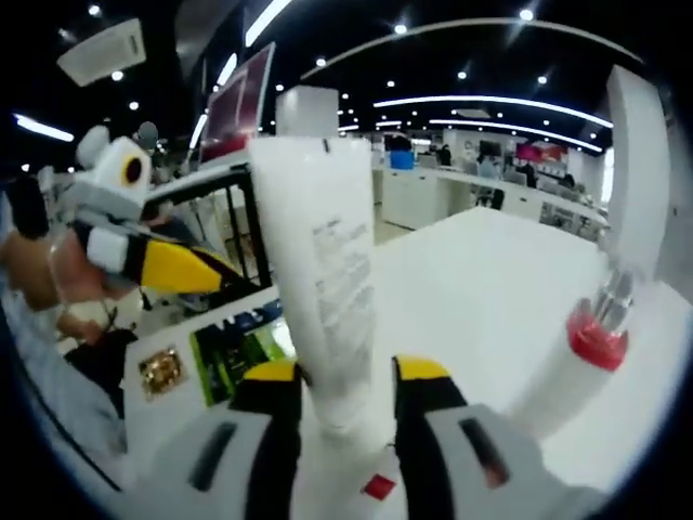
Operator: Pixel [538, 261]: more than 90 cm from the lens or not? Answer yes or no.
Robot: No.
Operator: What's the depth of pixel [447, 128] in this frame? Reply in plain English.
Robot: The range from the camera to pixel [447, 128] is 510.6 cm.
Operator: how far is pixel [447, 128] from pixel [538, 261] in real life
Reply in plain English.
Robot: Taking depth into account, pixel [538, 261] and pixel [447, 128] are 640.2 cm apart.
Operator: pixel [409, 301] or pixel [184, 410] nearer to camera
Reply in plain English.
Robot: From the camera's viewpoint, the closer of pixel [409, 301] and pixel [184, 410] is pixel [184, 410].
Operator: Could you estimate how much farther pixel [382, 115] is from the camera than pixel [175, 264]? Reply in plain English.
Robot: Along the viewing axis, pixel [382, 115] lies beyond pixel [175, 264] by 507.8 cm.
Operator: How far away does pixel [238, 130] sit from the point where this was shot? Reply in plain English.
Robot: The camera's distance to pixel [238, 130] comes out to 34.9 cm.
